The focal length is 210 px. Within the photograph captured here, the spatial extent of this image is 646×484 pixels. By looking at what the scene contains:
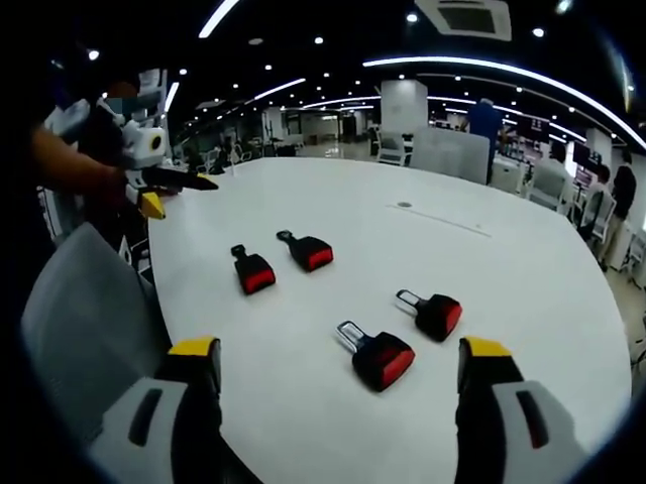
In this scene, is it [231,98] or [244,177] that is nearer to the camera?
[244,177]

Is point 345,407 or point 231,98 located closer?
point 345,407

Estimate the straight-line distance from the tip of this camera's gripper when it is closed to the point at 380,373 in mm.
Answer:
73

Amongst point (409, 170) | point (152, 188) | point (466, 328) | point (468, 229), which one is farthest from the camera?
point (409, 170)

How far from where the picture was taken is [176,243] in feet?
1.46

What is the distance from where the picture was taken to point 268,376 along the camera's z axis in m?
0.18

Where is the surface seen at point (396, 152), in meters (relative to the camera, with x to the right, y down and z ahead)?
(0.929, -1.353, 2.710)

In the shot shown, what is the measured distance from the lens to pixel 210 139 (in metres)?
5.08

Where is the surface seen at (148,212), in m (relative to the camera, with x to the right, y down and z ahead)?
(-0.227, -0.045, 0.192)

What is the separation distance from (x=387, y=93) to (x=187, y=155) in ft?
17.91

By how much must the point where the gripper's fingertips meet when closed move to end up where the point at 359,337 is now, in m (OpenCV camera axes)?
(0.028, 0.036, 0.092)

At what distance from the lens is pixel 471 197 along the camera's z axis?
0.65 meters

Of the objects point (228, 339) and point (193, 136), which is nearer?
point (228, 339)

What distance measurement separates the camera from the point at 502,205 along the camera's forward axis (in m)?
0.60

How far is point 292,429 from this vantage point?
13.6cm

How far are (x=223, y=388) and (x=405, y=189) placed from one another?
74.9cm

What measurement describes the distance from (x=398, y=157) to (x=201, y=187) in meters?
2.88

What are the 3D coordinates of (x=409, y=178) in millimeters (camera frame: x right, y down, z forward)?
(342, -301, 849)

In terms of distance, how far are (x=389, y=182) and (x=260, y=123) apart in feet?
20.80

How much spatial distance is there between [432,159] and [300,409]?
47.47 inches

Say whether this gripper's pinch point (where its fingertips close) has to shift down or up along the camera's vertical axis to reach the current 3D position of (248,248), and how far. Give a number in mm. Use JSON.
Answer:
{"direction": "up", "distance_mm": 61}

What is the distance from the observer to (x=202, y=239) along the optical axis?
0.45m

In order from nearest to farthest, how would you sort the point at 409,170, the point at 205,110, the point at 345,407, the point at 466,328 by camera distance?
the point at 345,407, the point at 466,328, the point at 409,170, the point at 205,110

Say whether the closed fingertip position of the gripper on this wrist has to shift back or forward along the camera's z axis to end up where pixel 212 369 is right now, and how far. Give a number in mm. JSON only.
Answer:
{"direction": "back", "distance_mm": 47}

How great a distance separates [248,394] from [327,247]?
0.787ft

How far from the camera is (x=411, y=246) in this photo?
382 millimetres

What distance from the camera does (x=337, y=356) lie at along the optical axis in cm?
20.6
